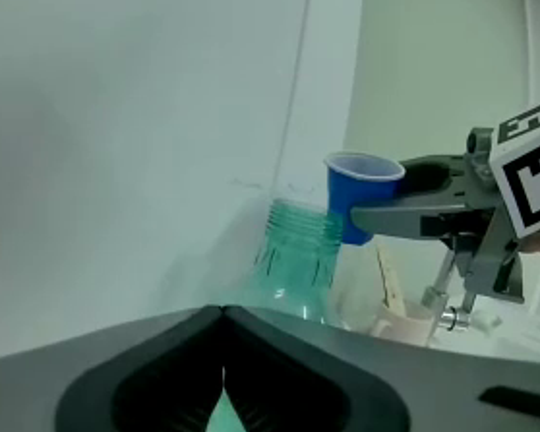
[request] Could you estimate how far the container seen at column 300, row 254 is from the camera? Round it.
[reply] 9 inches
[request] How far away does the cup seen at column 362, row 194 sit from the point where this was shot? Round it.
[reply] 10 inches
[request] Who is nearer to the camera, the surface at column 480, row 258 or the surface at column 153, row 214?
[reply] the surface at column 480, row 258
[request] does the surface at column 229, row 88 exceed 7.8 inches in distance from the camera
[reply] yes
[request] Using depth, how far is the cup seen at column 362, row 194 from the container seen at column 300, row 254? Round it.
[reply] 3 inches
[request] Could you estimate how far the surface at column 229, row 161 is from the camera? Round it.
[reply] 12 inches
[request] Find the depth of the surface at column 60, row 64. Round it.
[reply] 8 inches
